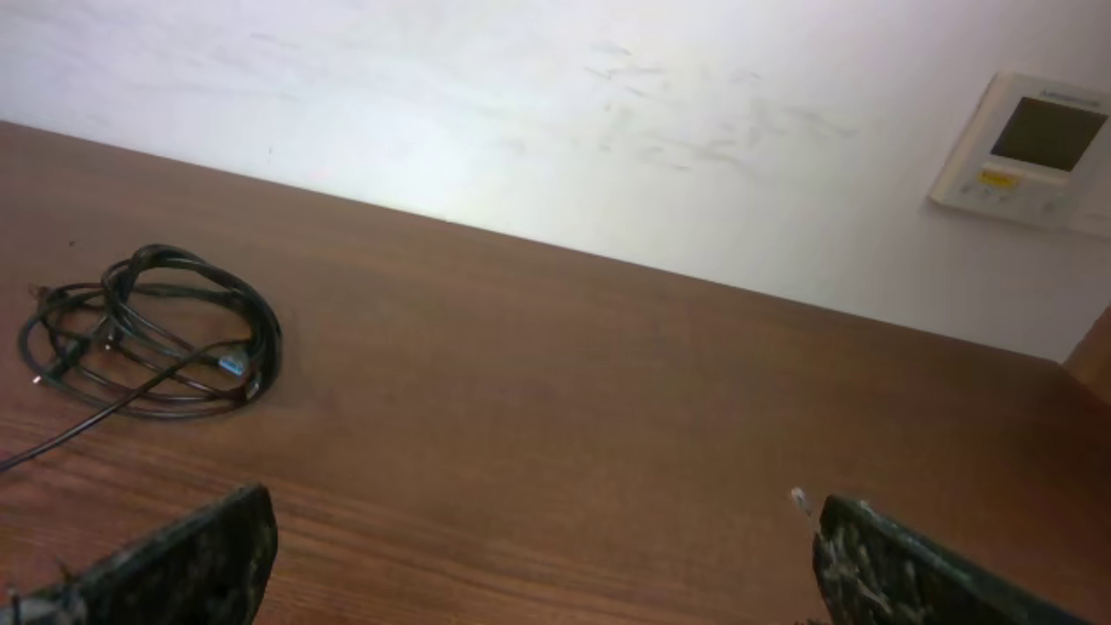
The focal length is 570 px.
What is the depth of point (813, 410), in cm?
44.8
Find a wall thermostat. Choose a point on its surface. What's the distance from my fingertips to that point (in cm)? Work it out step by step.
Where the fingertips would meet: at (549, 517), depth ≈ 9.5 cm
Wall thermostat: at (1032, 148), depth ≈ 52.8 cm
Forward = object depth − fingertip depth = 52.8 − 9.5 = 43.3 cm
Right of the fingertips ≈ 45.6 cm
Down from the fingertips ≈ -18.8 cm
Distance = √(forward² + right² + down²) = √(43.3² + 45.6² + (-18.8)²) = 65.6 cm
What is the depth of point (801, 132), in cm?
55.4
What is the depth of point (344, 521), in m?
0.276
